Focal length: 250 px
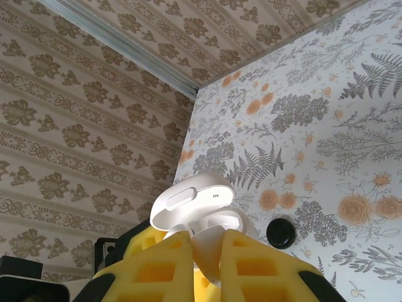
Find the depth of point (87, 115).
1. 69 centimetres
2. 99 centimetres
1

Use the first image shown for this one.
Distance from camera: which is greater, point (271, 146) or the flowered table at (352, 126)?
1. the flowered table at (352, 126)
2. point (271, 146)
2

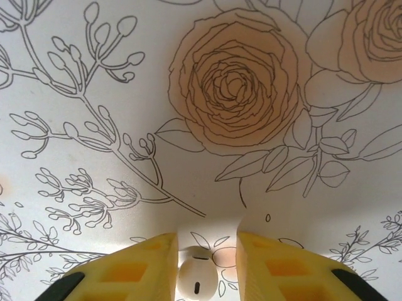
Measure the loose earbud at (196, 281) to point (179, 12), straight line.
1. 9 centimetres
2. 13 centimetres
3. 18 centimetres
1

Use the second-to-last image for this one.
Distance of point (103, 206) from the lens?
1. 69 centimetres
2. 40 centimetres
1

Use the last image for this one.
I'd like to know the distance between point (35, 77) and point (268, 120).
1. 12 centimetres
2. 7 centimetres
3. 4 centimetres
2

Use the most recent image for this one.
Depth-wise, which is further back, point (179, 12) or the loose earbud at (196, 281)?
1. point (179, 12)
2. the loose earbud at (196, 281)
2

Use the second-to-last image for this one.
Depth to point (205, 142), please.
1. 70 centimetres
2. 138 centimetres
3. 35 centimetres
1

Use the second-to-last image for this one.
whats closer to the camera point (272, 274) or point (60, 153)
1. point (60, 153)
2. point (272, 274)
2

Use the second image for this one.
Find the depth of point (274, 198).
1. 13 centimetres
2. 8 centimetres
2

